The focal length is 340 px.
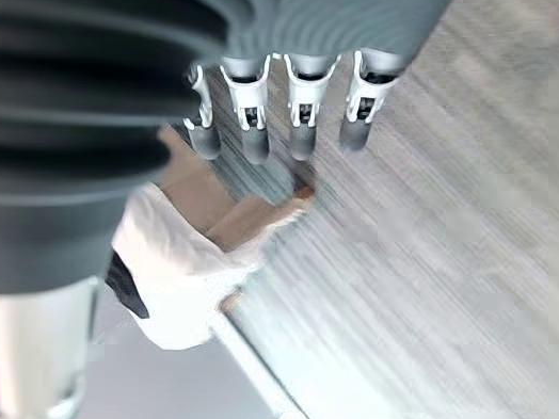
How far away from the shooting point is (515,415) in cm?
102.8

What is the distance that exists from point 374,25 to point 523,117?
70.4 cm

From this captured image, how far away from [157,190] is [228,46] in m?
0.89

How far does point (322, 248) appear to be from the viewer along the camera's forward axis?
1.22 meters

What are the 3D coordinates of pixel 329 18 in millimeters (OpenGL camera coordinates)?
(12, 47, -83)

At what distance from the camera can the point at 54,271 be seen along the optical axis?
0.06 metres

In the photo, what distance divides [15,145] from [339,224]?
1.07 meters

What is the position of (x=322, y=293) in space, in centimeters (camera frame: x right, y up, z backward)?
(17.3, -34.2, -138.3)

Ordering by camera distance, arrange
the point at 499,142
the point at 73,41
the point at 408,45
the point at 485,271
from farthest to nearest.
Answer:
the point at 485,271 > the point at 499,142 > the point at 408,45 > the point at 73,41

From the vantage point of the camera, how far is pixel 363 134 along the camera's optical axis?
0.17m

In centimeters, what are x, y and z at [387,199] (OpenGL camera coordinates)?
(29.0, 2.6, -92.9)

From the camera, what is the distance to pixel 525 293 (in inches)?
32.44

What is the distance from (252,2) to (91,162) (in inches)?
1.90

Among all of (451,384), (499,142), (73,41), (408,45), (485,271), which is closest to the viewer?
(73,41)

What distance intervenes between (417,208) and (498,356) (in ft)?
1.57

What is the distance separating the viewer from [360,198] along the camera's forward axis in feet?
3.23

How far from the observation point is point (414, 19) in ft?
0.30

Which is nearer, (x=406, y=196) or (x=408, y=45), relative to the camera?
(x=408, y=45)

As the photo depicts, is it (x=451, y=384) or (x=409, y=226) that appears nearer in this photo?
(x=409, y=226)

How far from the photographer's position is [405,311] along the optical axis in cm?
110.6

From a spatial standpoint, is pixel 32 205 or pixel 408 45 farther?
pixel 408 45

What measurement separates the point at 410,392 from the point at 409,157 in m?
0.99

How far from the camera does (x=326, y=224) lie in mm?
1139
